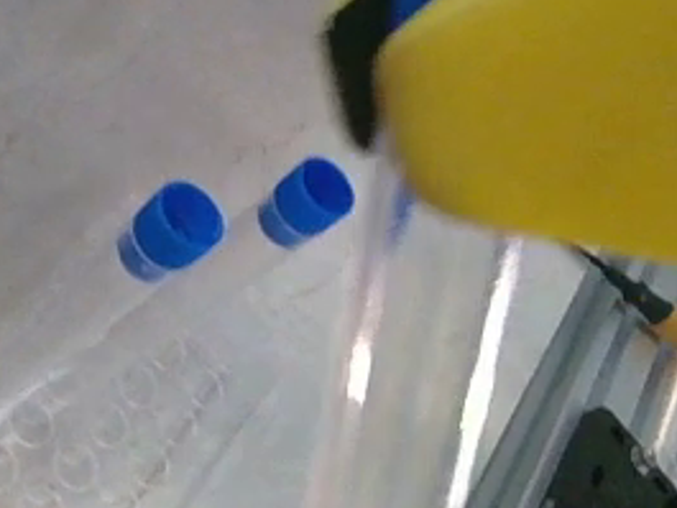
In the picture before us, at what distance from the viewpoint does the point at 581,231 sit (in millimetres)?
78

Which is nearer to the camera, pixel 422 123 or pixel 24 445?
pixel 422 123

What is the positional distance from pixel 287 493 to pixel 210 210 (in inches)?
8.57

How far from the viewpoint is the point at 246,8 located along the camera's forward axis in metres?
0.504

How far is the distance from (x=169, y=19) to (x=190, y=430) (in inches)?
7.81

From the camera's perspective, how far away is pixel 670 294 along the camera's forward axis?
0.656 metres

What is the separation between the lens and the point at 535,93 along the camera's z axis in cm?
7.4

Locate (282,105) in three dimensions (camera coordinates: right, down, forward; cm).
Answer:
(-2.8, -7.2, 48.8)

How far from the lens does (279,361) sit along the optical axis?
417 mm

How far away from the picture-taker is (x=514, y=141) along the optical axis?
0.076 metres

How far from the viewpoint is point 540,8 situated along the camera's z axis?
71 millimetres

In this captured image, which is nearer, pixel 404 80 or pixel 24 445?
pixel 404 80

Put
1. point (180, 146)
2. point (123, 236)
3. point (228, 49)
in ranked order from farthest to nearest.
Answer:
point (228, 49) → point (180, 146) → point (123, 236)

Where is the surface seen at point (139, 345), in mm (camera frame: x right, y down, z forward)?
(-75, 35, 371)

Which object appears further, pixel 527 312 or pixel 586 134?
pixel 527 312

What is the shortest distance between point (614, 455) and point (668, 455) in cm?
6.2

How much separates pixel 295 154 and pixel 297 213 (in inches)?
10.36

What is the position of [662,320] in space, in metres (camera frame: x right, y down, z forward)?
(0.184, 0.038, 0.612)

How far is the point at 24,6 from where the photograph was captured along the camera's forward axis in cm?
40.6

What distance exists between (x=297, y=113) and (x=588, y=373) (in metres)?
0.213

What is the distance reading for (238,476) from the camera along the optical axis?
378 millimetres

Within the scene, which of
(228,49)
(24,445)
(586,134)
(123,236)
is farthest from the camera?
(228,49)
